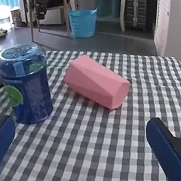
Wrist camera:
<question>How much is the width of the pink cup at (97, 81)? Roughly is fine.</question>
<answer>6 cm</answer>
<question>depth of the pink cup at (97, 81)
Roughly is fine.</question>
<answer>27 cm</answer>
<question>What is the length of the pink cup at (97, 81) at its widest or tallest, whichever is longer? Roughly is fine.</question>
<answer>11 cm</answer>
